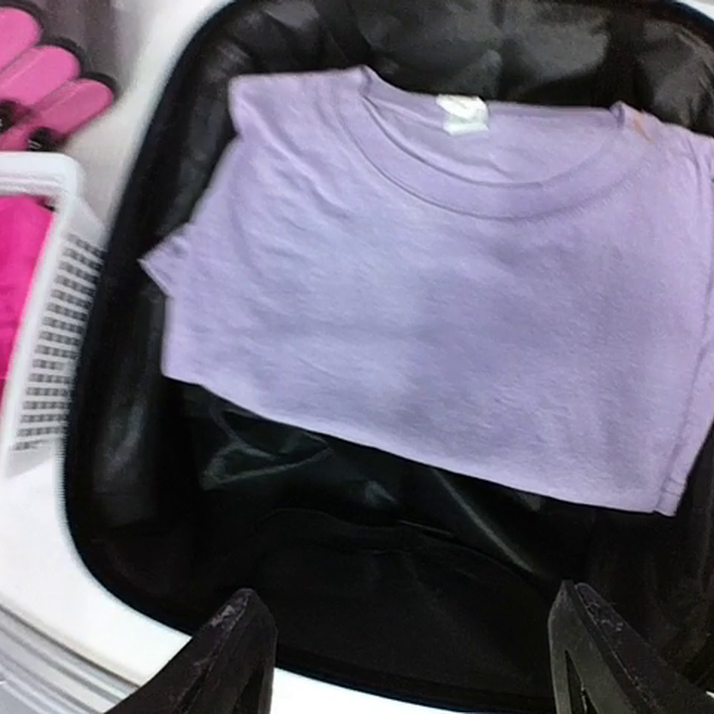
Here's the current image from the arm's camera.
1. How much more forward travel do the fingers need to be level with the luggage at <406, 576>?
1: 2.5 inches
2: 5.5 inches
2
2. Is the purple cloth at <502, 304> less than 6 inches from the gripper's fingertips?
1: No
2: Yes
1
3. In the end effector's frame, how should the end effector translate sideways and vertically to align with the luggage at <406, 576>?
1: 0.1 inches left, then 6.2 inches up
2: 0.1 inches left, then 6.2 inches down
2
